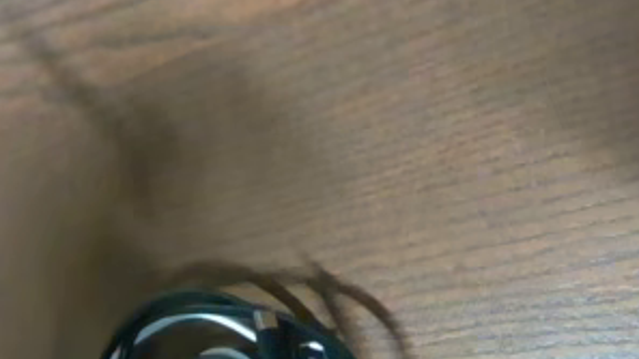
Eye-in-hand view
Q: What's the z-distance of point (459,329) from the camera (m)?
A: 0.211 m
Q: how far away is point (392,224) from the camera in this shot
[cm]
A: 22.8 cm
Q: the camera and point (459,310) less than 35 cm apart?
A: yes
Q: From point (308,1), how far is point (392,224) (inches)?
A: 3.5 in
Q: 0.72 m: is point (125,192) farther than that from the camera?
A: no
